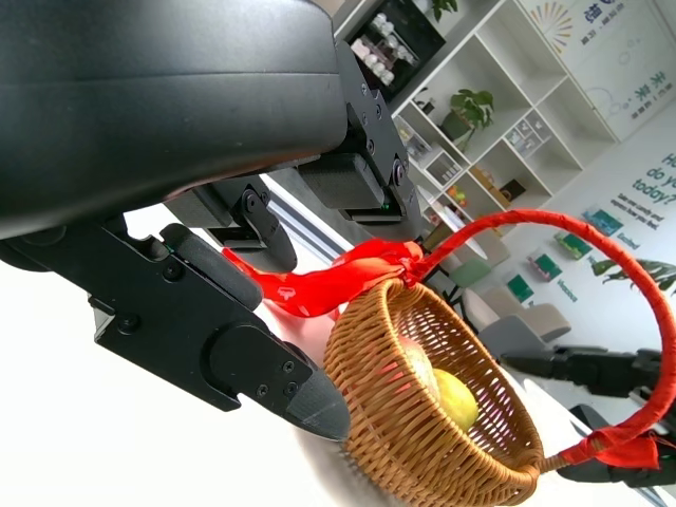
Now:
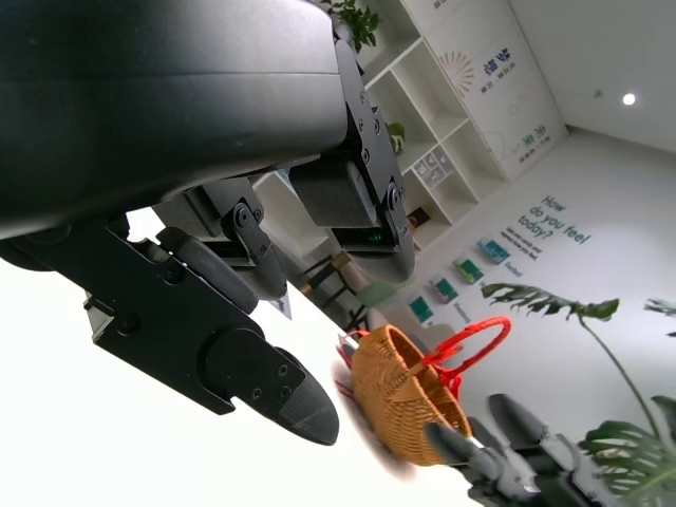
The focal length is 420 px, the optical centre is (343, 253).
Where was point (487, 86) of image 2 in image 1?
[589, 35]
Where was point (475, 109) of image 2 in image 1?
[575, 64]
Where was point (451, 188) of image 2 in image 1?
[549, 156]
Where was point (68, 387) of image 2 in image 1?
[199, 413]
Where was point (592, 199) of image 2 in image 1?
out of view
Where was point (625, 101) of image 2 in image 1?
out of view
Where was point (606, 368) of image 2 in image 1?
out of view
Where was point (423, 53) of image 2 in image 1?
[511, 10]
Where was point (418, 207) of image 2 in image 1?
[512, 180]
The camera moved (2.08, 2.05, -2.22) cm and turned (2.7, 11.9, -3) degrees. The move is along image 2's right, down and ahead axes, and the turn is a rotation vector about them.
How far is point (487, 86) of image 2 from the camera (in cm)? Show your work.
Match in image 1: (589, 35)
Lens distortion: small
Corrected for the turn = (589, 35) rotated by (-2.7, -11.9, 3) degrees = (488, 87)
Shift in x = 488 - 487 = 1 px, too small to triangulate
Estimated depth: about 361.1 cm
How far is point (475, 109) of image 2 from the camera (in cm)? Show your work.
Match in image 1: (575, 64)
Lens distortion: small
Corrected for the turn = (575, 64) rotated by (-2.7, -11.9, 3) degrees = (476, 111)
Shift in y = 111 - 109 = 2 px, too small to triangulate
Estimated depth: about 368.8 cm
